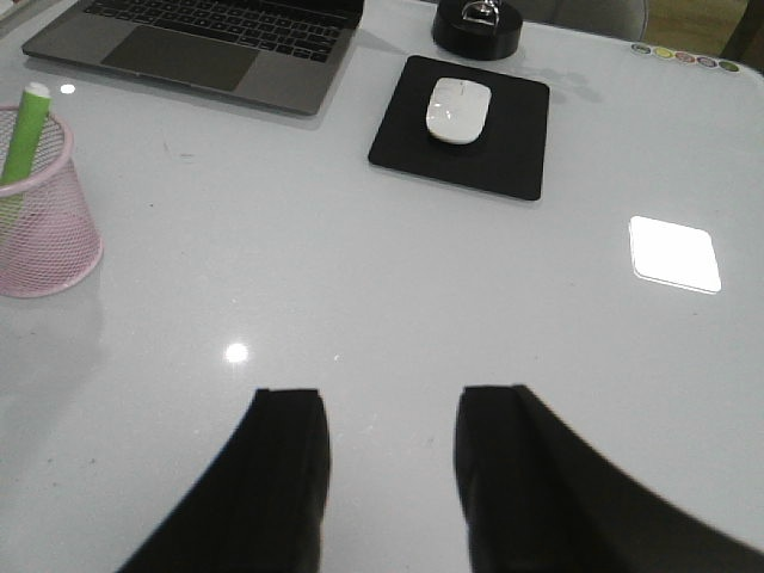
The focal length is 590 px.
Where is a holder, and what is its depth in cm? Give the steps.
Pixel: (35, 220)
Endpoints: (51, 115), (51, 294)
Apparent size = 294 - 115 = 179 px
Physical size ≈ 12.1 cm
Depth = focal length * physical size / apparent size = 590 * 12.1 / 179 = 39.9 cm
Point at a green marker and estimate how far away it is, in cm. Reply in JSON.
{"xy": [20, 133], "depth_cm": 37.6}
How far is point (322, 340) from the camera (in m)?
0.41
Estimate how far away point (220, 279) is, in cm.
43.9
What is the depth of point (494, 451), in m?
0.10
